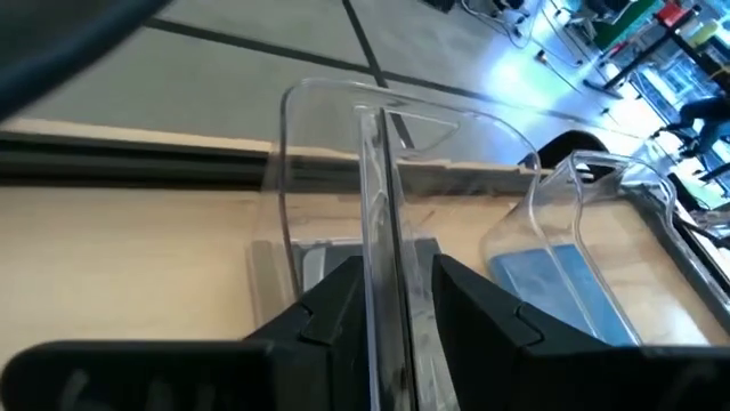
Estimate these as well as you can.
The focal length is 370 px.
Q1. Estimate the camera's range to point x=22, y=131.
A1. Maybe 7.3 in.

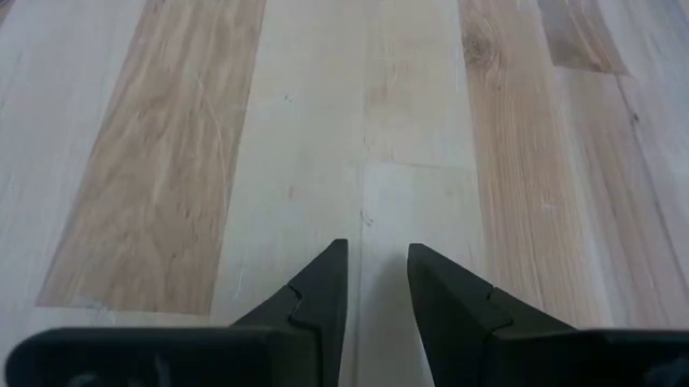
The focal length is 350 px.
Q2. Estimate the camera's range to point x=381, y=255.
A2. Maybe 4.2 in.

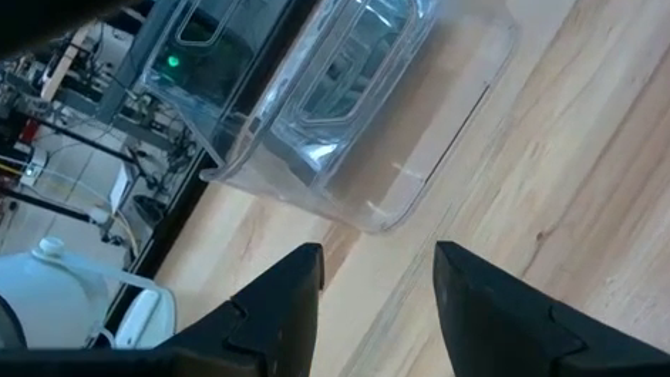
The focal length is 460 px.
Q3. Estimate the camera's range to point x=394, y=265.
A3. Maybe 10.2 in.

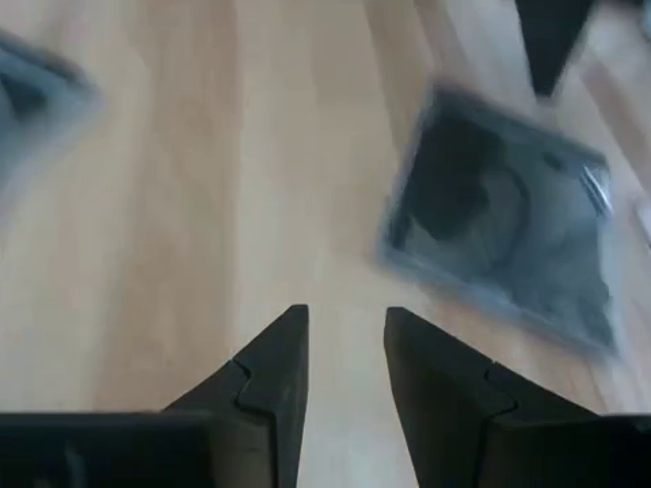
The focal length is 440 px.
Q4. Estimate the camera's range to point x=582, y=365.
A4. Maybe 8.1 in.

